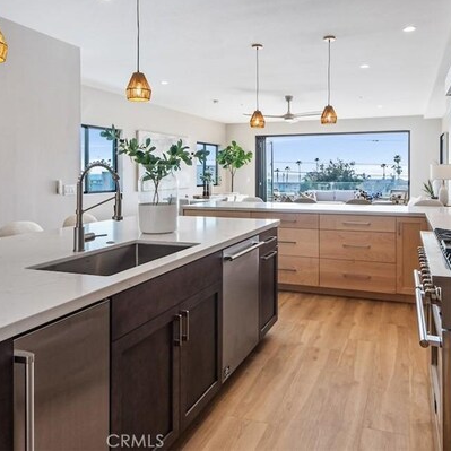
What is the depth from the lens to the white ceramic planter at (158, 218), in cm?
224.6
